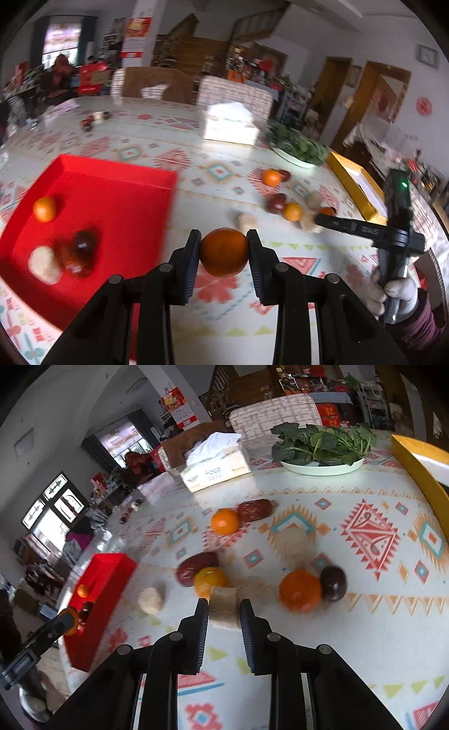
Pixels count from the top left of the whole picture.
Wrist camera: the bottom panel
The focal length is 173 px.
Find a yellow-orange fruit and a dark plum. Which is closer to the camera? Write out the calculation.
Yellow-orange fruit: pixel (210, 580), depth ≈ 15.1 cm
Dark plum: pixel (333, 582), depth ≈ 10.3 cm
Comparison: 10.3 < 15.1
Answer: dark plum
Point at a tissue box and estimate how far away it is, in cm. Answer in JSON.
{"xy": [216, 469], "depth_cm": 30.9}
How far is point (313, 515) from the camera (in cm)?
17.7
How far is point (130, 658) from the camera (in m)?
0.062
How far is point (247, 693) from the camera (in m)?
0.101
